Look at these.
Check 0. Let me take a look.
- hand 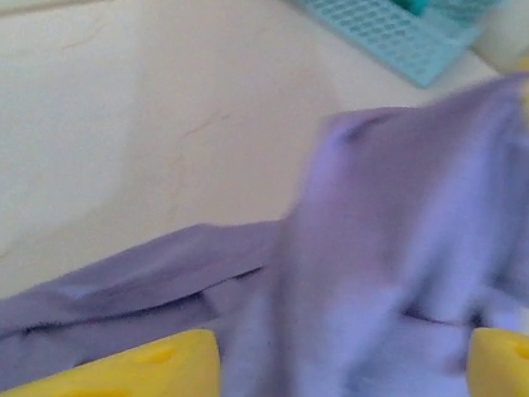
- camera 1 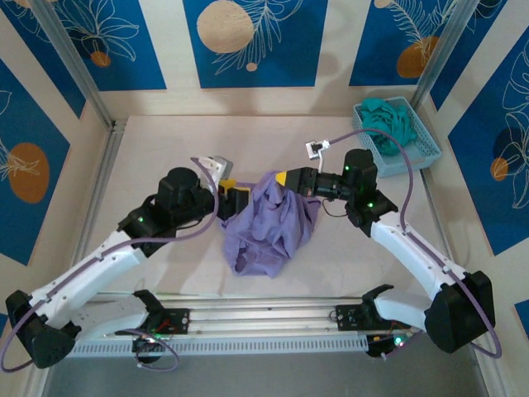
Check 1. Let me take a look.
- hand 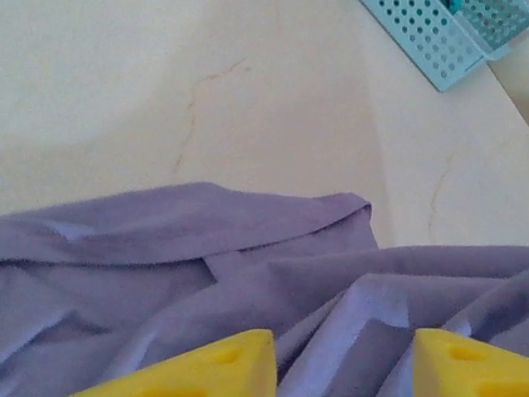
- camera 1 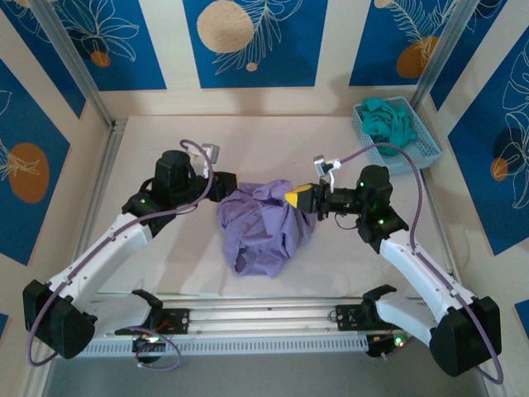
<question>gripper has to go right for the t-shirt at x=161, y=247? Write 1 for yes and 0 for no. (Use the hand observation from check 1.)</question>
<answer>0</answer>
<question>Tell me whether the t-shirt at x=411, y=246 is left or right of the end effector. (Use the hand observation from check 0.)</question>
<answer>Right.</answer>
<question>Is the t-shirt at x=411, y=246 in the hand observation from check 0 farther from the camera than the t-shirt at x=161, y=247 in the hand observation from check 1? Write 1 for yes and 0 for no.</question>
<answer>0</answer>
